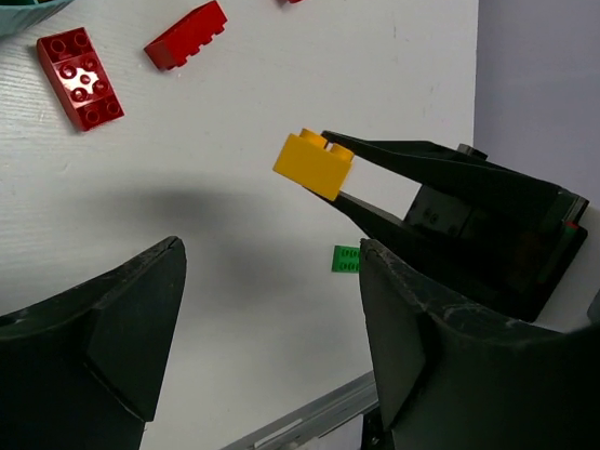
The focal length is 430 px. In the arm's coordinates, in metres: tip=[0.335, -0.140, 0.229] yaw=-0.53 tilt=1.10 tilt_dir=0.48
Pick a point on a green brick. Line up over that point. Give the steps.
Green brick: pixel (345, 255)
Spot straight below the gripper: (62, 217)
Error right in the image: about 0.316 m
Error up in the image: about -0.061 m
Image right, in the arm's axes = (cos(yaw), sin(yaw)) = (cos(-0.53), sin(-0.53)) = (0.863, -0.506)
Image up, in the arm's axes = (-sin(yaw), cos(yaw)) = (0.506, 0.863)
Move = error right * image right + error up * image up = 0.316 * (0.863, -0.506) + (-0.061) * (0.506, 0.863) = (0.242, -0.213) m
New position = tip + move = (0.335, -0.140) + (0.242, -0.213) = (0.577, -0.353) m
Distance to move = sqrt(0.242^2 + (-0.213)^2) = 0.322 m
Lined up already (within 0.02 m)? 0.322 >= 0.02, so no
